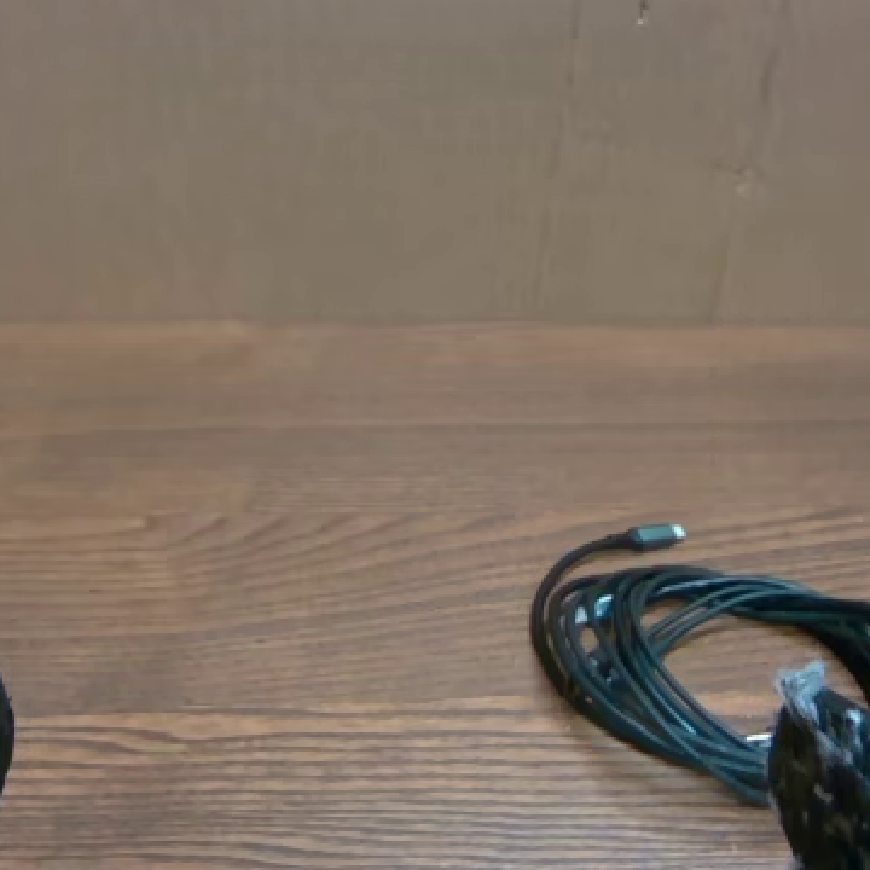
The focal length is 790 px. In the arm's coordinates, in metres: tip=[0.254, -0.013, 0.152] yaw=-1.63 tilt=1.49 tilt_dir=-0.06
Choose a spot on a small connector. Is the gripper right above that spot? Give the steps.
Small connector: pixel (658, 535)
Where the gripper would land: below the picture
Error right in the picture ≈ 0.129 m
Error up in the picture ≈ 0.238 m
Picture right, in the arm's axes = (cos(yaw), sin(yaw)) = (cos(-1.63), sin(-1.63)) = (-0.059, -0.998)
Picture up, in the arm's axes = (-sin(yaw), cos(yaw)) = (0.998, -0.059)
Move = error right × picture right + error up × picture up = 0.129 × (-0.059, -0.998) + 0.238 × (0.998, -0.059) = (0.230, -0.143) m
Goal = tip + move = (0.254, -0.013) + (0.230, -0.143) = (0.484, -0.156) m
Length of the move = √(0.230² + (-0.143)²) = 0.271 m
Lined up (within 0.02 m)? 0.271 ≥ 0.02, so no
